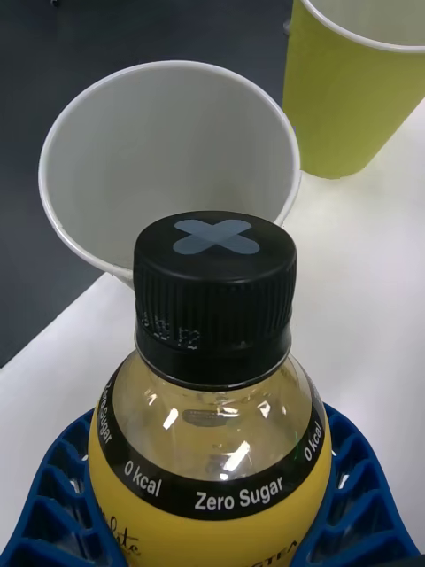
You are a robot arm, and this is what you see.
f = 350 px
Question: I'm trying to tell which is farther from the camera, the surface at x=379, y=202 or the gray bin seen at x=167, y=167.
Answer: surface at x=379, y=202

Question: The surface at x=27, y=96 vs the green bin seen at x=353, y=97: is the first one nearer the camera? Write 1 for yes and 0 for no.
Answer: 0

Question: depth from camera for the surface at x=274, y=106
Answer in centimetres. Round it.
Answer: 29

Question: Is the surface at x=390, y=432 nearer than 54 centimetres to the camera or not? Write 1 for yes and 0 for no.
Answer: 1

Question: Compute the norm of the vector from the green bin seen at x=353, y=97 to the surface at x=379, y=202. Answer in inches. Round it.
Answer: 8

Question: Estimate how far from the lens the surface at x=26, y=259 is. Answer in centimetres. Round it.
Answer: 134

